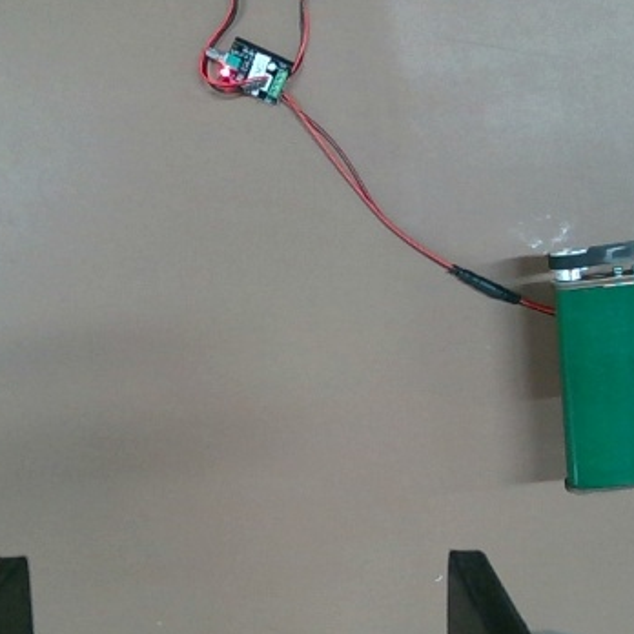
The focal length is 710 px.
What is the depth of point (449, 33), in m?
0.54
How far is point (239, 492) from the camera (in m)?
0.60
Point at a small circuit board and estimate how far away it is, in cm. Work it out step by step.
Location: (255, 66)
Endpoints: (224, 55), (282, 84)
Size in the image = sqrt((282 - 224)^2 + (84 - 55)^2) = 65 px
Physical size ≈ 5.0 cm
Distance from the camera = focal length * physical size / size in the image = 710 * 5.0 / 65 = 54.6 cm
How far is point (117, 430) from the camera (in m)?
0.60
